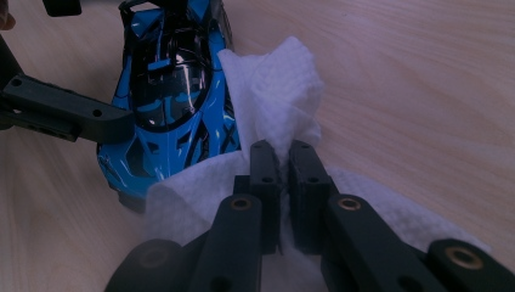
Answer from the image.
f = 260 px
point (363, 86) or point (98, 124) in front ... point (98, 124)
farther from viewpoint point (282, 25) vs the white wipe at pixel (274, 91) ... point (282, 25)
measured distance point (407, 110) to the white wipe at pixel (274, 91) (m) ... 0.072
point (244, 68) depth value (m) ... 0.102
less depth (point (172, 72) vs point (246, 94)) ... point (246, 94)
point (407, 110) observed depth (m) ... 0.122
